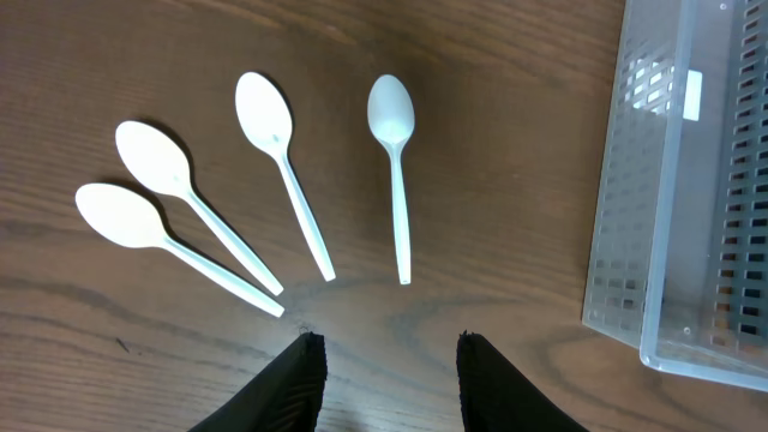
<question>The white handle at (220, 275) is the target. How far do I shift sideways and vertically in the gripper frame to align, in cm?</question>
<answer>left 12.5 cm; down 9.6 cm</answer>
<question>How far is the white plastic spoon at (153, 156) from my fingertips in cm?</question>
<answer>27.5 cm</answer>
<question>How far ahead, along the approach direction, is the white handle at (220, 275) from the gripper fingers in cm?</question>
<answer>17.2 cm</answer>
